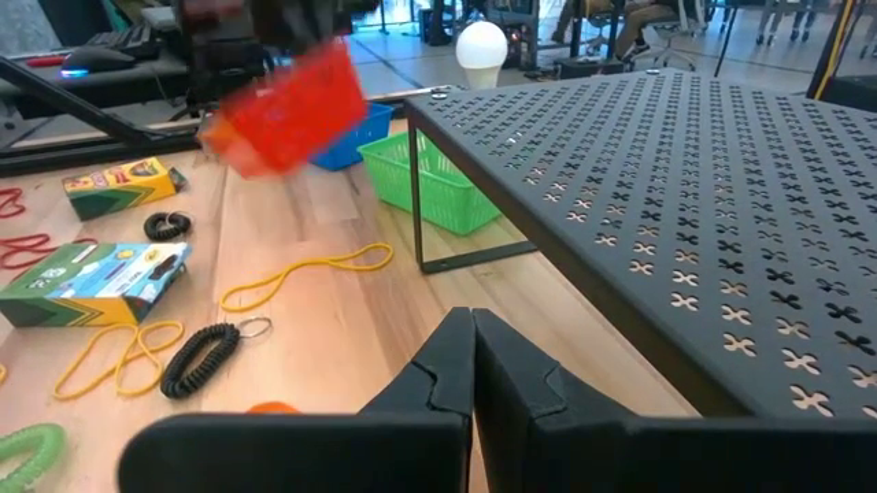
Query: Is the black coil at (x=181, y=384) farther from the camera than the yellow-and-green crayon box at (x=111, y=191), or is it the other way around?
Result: Farther: the yellow-and-green crayon box
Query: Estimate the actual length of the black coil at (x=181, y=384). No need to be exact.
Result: Around 6 centimetres, longest side.
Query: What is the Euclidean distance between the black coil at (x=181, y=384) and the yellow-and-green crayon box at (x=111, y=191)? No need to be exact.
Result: My estimate is 32 centimetres.
